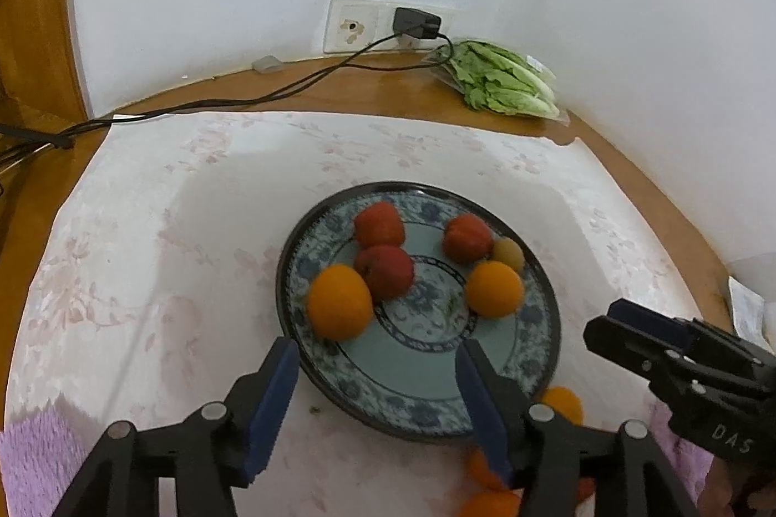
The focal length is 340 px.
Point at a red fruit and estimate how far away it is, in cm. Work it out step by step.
Position in the image: (384, 265)
Edge pixels: (372, 246), (402, 295)
Size in the image = sqrt((402 - 372)**2 + (295 - 246)**2) = 57 px
Physical size ~ 3.0 cm
Depth = focal length * physical size / size in the image = 340 * 3.0 / 57 = 17.9 cm
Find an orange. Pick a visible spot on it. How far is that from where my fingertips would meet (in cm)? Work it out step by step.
Where the fingertips would meet: at (373, 346), depth ~ 13.1 cm
Orange: at (340, 305), depth ~ 15.7 cm
Ahead = object depth - fingertip depth = 15.7 - 13.1 = 2.6 cm
Right of the fingertips ~ -1.5 cm
Down from the fingertips ~ -1.3 cm
Distance = sqrt(ahead**2 + right**2 + down**2) = sqrt(2.6**2 + (-1.5)**2 + (-1.3)**2) = 3.3 cm
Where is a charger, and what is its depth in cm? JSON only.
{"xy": [415, 22], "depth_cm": 41.9}
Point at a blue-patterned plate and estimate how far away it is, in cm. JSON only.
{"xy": [390, 378], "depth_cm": 16.7}
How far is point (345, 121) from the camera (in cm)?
32.7
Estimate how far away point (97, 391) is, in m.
0.124
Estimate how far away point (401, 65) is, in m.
0.468
